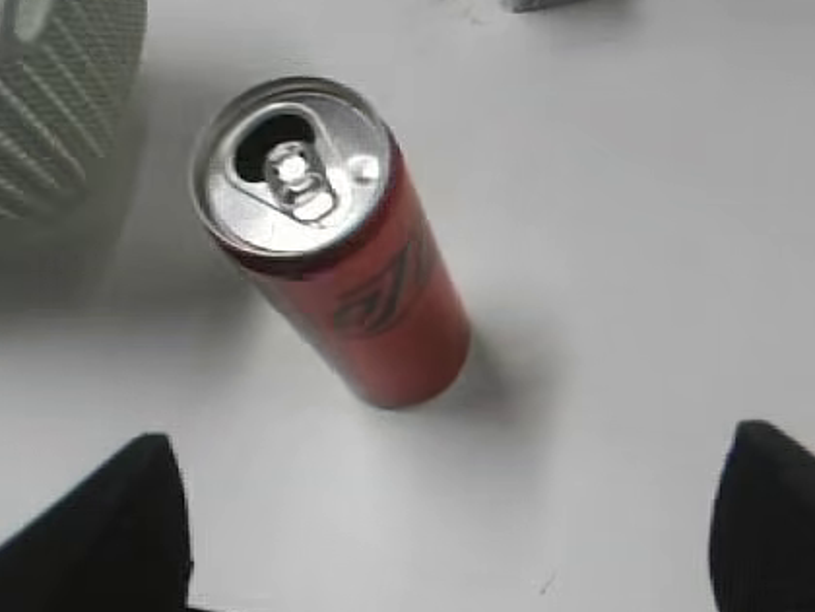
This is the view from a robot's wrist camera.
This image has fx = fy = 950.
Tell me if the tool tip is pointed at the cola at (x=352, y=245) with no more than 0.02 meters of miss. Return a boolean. false
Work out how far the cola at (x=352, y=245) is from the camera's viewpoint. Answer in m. around 0.266 meters
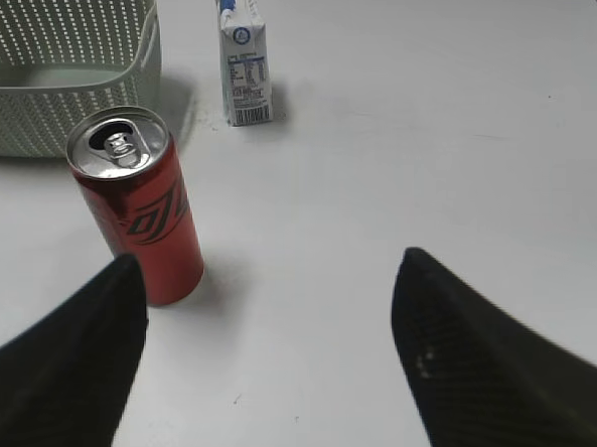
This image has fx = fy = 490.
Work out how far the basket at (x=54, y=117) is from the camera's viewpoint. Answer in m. around 0.387 meters
